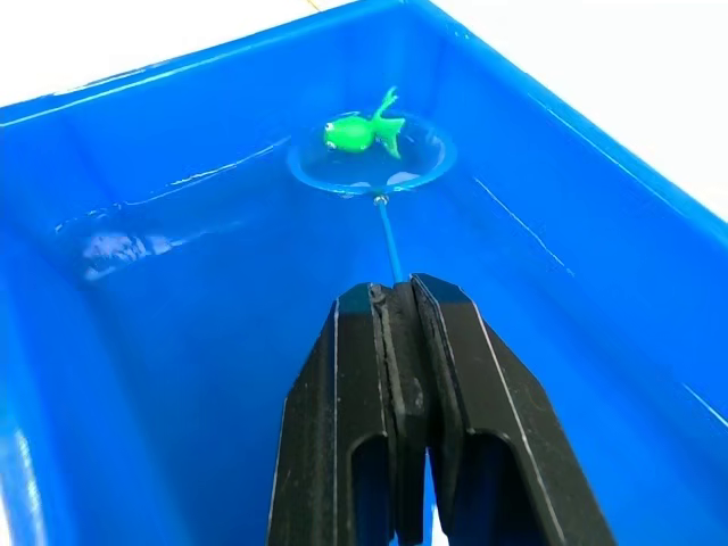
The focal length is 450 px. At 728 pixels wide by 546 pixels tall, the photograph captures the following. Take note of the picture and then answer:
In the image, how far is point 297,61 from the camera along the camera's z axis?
0.187 metres

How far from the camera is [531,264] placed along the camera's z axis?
0.580 ft

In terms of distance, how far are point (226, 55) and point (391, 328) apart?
0.496ft

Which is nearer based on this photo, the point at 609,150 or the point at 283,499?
the point at 283,499

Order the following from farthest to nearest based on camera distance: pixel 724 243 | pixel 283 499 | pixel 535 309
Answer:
pixel 535 309, pixel 724 243, pixel 283 499

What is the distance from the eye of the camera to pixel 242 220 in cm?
20.1

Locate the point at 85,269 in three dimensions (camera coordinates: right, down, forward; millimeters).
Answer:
(-117, 0, 187)

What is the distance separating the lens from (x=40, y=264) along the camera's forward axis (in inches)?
6.58

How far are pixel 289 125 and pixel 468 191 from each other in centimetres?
8.6

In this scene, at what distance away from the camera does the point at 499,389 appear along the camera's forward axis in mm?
60

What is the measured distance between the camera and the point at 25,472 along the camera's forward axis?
3.56 inches

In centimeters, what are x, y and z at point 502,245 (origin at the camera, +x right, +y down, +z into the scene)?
(5.7, -1.0, 18.4)

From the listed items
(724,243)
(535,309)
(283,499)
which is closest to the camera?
(283,499)

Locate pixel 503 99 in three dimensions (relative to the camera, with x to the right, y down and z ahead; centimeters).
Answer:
(5.3, -6.4, 16.8)

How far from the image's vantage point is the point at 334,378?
6.2cm

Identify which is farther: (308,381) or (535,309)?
(535,309)

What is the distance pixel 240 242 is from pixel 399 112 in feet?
0.309

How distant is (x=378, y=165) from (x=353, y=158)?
0.038 ft

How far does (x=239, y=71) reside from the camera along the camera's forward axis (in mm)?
180

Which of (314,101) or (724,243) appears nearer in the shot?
(724,243)

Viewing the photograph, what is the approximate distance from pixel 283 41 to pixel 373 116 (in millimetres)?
50

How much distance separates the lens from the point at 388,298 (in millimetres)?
82
